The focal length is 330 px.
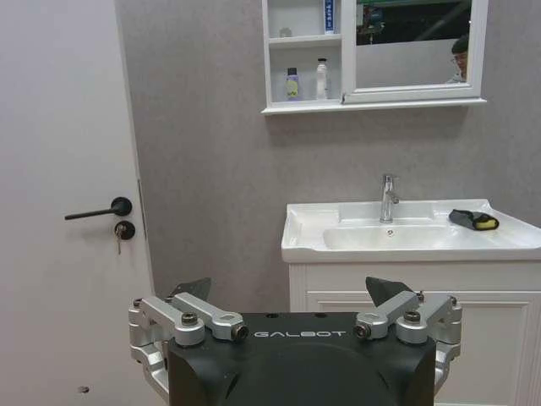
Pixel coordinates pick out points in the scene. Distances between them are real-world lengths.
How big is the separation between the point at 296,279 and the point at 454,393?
0.62m

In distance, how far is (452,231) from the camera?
47.92 inches

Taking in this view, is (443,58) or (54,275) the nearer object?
(54,275)

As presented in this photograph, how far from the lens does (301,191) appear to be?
1.39m

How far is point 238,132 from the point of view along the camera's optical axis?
4.461ft

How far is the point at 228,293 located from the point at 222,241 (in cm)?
24.8

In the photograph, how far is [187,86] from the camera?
4.386 ft

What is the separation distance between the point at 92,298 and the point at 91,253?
12.9 cm

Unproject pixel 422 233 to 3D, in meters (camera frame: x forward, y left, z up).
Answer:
(1.248, -0.567, -0.101)

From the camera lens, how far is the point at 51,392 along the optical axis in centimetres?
95.4

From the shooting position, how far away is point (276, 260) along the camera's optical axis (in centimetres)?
147.0

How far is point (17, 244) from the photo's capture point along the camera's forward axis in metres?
0.86

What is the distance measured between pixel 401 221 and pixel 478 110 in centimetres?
50.8

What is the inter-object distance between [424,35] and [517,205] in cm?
77.1

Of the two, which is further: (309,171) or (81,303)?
(309,171)

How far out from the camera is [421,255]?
3.034 ft

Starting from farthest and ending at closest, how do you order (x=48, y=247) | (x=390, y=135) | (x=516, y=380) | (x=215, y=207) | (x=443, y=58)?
(x=215, y=207), (x=390, y=135), (x=443, y=58), (x=516, y=380), (x=48, y=247)

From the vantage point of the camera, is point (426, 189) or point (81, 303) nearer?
point (81, 303)

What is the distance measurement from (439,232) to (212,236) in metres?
0.92

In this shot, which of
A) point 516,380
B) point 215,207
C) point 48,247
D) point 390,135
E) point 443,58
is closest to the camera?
point 48,247

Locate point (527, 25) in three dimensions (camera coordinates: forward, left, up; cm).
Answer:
(119.0, -92.1, 65.1)

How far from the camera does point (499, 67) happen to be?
1.23 m

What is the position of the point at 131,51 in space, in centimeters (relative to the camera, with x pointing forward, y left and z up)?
(126.6, 53.5, 59.6)
